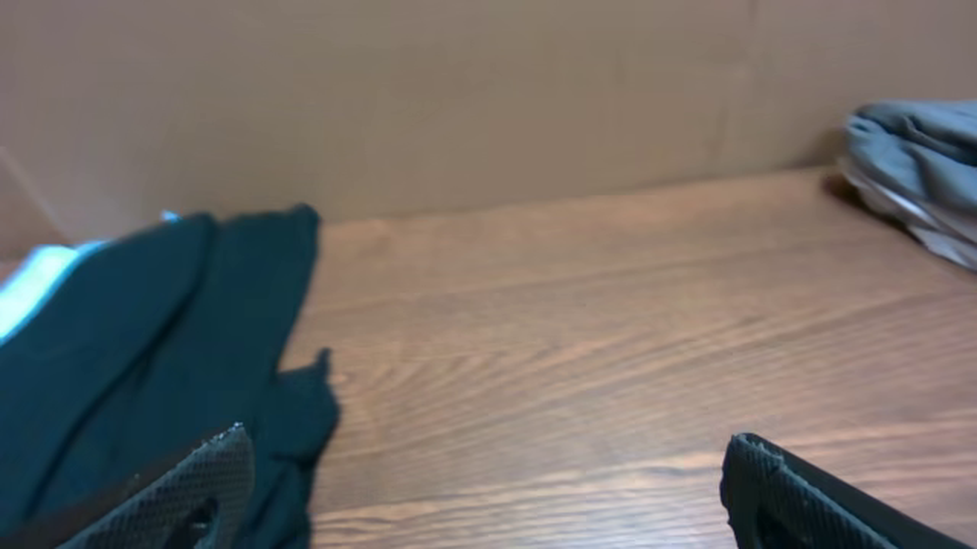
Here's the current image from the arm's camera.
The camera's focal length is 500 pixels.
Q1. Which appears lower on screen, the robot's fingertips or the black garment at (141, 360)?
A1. the robot's fingertips

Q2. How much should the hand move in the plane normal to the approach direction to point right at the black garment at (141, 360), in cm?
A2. 28.9 cm left, then 16.9 cm down

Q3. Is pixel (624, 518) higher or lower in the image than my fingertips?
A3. lower

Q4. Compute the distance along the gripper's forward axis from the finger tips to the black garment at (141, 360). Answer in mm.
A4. 262 mm

